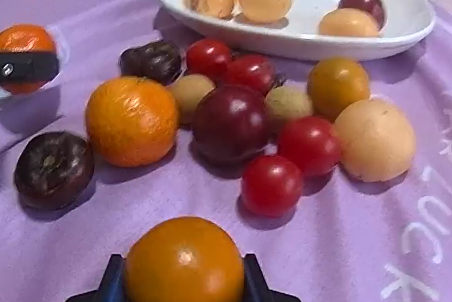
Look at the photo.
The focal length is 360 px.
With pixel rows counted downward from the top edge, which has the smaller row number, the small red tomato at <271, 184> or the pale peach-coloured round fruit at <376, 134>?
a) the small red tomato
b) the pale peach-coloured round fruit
b) the pale peach-coloured round fruit
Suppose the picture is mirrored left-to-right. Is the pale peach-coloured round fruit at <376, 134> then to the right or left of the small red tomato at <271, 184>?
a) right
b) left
b) left
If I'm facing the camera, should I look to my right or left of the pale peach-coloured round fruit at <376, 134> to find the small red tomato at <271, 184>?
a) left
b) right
b) right
